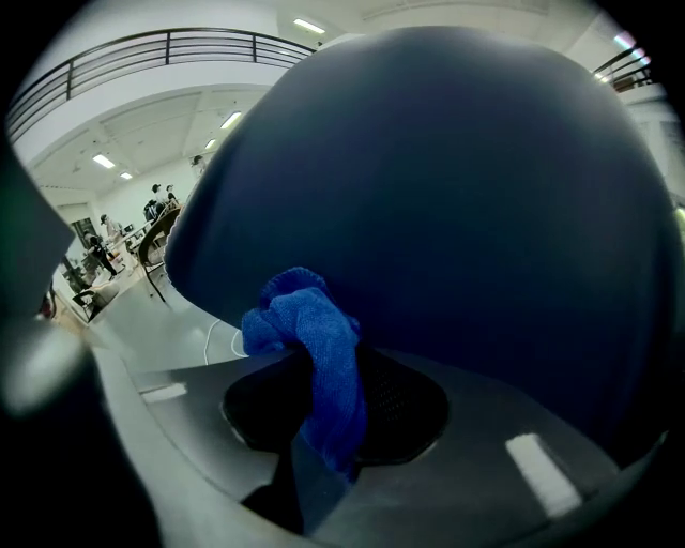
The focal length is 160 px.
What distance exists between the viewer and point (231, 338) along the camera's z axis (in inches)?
30.14

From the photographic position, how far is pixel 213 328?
82.5 cm

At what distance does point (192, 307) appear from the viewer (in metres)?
0.976

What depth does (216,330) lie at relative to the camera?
0.812 metres
